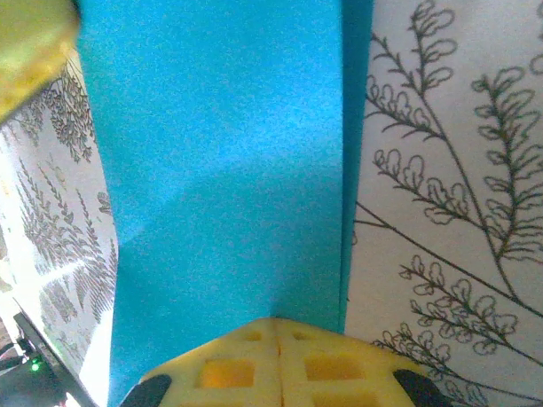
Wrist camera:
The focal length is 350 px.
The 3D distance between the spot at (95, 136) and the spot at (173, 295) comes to 2.4in.
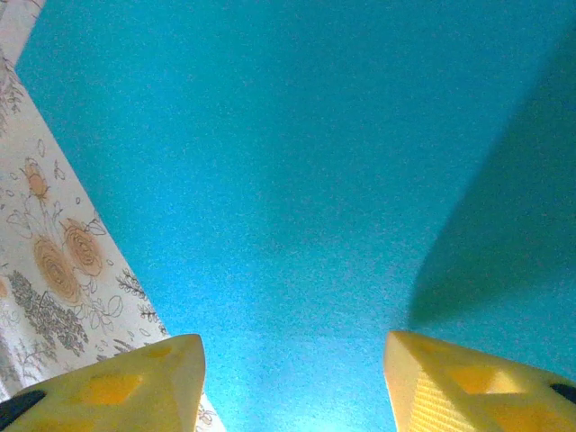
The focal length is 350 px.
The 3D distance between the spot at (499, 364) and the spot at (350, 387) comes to 2.0in.
